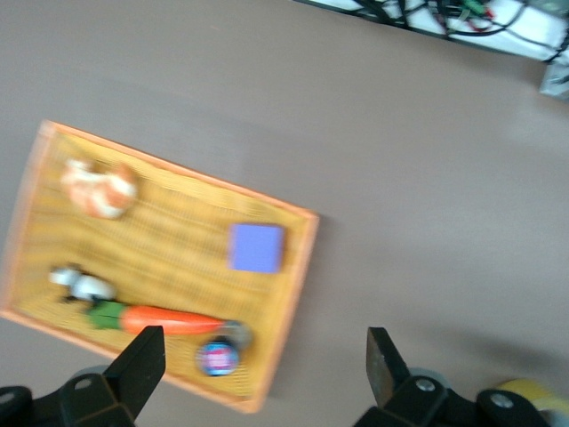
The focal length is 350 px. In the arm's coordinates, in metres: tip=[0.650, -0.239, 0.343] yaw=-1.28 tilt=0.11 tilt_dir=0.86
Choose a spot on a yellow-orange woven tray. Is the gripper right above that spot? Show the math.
Yellow-orange woven tray: pixel (298, 267)
Going straight down, the gripper lands at: (293, 264)
Offset right in the image: about 0.007 m
Offset up in the image: about -0.002 m
Image right, in the arm's axes = (cos(yaw), sin(yaw)) = (cos(-1.28), sin(-1.28)) = (0.287, -0.958)
Image up, in the arm's axes = (-sin(yaw), cos(yaw)) = (0.958, 0.287)
Move = offset right * image right + offset up * image up = 0.007 * (0.287, -0.958) + (-0.002) * (0.958, 0.287) = (0.000, -0.007) m
Goal = tip + move = (0.650, -0.239) + (0.000, -0.007) = (0.650, -0.246) m
Length of the move = sqrt(0.000^2 + (-0.007)^2) = 0.007 m
Lined up (within 0.02 m)? 0.007 < 0.02, so yes
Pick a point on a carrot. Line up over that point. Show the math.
Carrot: pixel (169, 318)
Going straight down, the gripper lands at: (293, 264)
Offset right in the image: about -0.184 m
Offset up in the image: about -0.081 m
Image right, in the arm's axes = (cos(yaw), sin(yaw)) = (cos(-1.28), sin(-1.28)) = (0.287, -0.958)
Image up, in the arm's axes = (-sin(yaw), cos(yaw)) = (0.958, 0.287)
Move = offset right * image right + offset up * image up = -0.184 * (0.287, -0.958) + (-0.081) * (0.958, 0.287) = (-0.130, 0.153) m
Goal = tip + move = (0.650, -0.239) + (-0.130, 0.153) = (0.520, -0.086) m
Length of the move = sqrt((-0.130)^2 + 0.153^2) = 0.201 m
Lined up before moving (within 0.02 m)? 0.201 >= 0.02, so no
